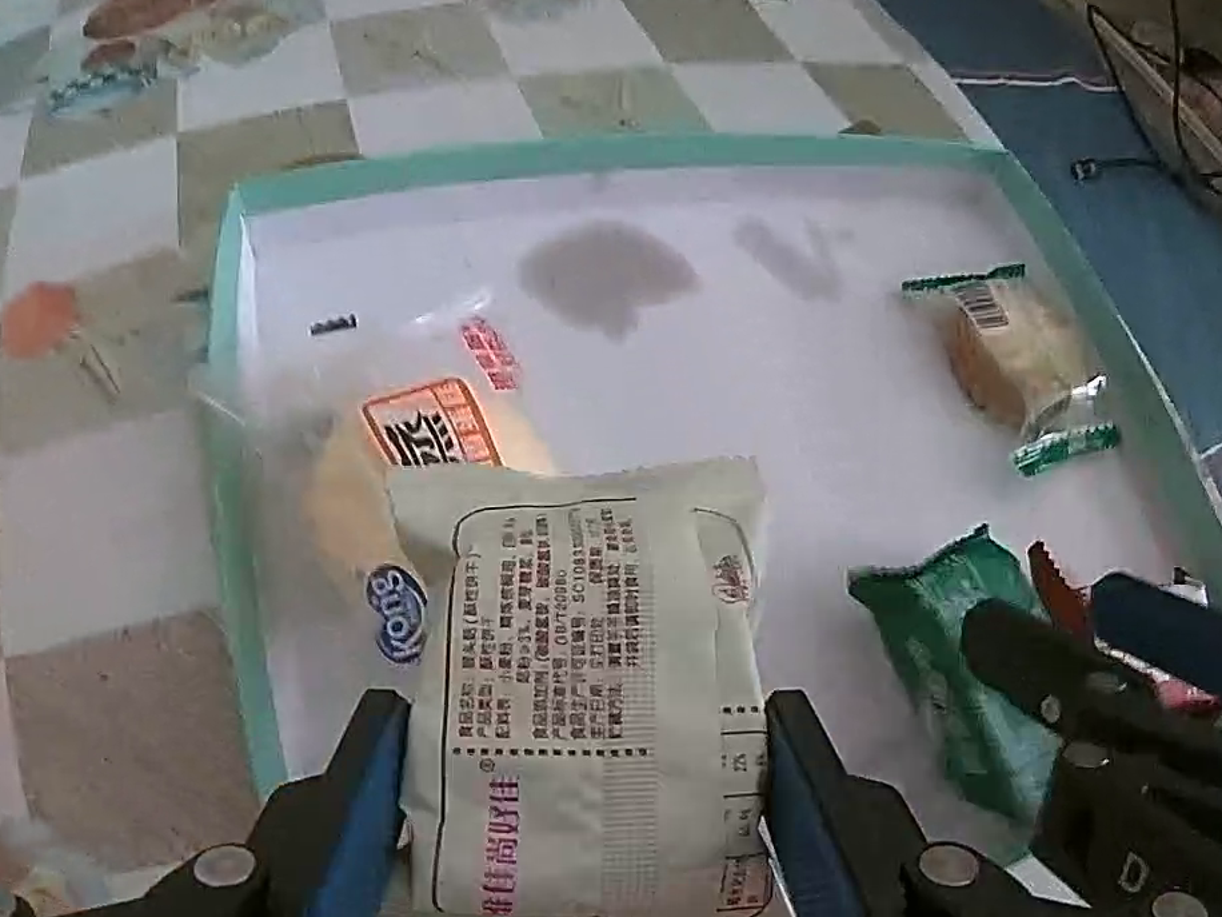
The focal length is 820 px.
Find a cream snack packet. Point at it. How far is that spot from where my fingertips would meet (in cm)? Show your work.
Where the fingertips would meet: at (576, 714), depth: about 13.1 cm
Cream snack packet: at (584, 761), depth: about 10.6 cm
Forward = object depth - fingertip depth = 10.6 - 13.1 = -2.5 cm
Right of the fingertips: about 0.1 cm
Down from the fingertips: about 0.0 cm
Straight-line distance = sqrt(forward^2 + right^2 + down^2) = sqrt((-2.5)^2 + 0.1^2 + 0.0^2) = 2.5 cm
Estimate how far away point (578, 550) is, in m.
0.123
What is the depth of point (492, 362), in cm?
18.9
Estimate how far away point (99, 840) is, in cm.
16.4
